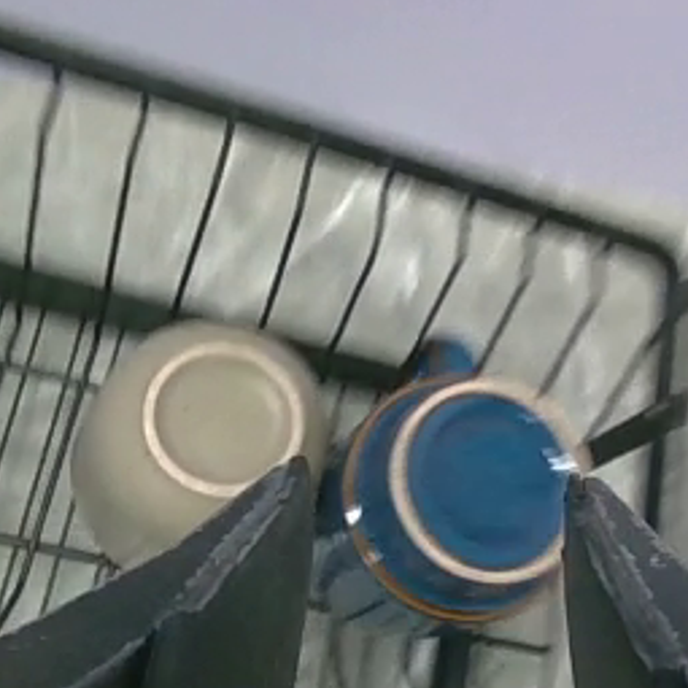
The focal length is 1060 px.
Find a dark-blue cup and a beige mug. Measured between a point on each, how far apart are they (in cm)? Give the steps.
Dark-blue cup: pixel (462, 497), depth ~ 25.1 cm
Beige mug: pixel (190, 427), depth ~ 25.8 cm
Offset in the image plane ~ 6.9 cm
Depth offset = 25.8 - 25.1 = 0.7 cm
Total distance = sqrt(offset in the image plane**2 + depth offset**2) = sqrt(6.9**2 + 0.7**2) = 6.9 cm
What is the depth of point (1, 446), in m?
0.473
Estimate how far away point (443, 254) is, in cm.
58.9
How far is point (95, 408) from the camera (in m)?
0.264
